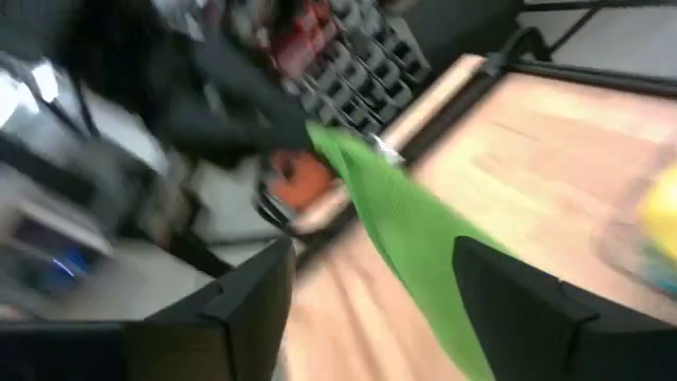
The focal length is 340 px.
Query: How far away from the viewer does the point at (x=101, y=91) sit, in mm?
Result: around 180 millimeters
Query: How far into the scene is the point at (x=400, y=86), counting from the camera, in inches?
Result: around 92.2 inches
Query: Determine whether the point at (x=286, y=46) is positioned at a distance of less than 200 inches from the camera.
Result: yes
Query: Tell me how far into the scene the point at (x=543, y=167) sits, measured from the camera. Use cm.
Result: around 51.7 centimeters
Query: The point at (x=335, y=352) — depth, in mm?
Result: around 581 millimeters
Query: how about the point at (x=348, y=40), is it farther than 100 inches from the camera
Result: no
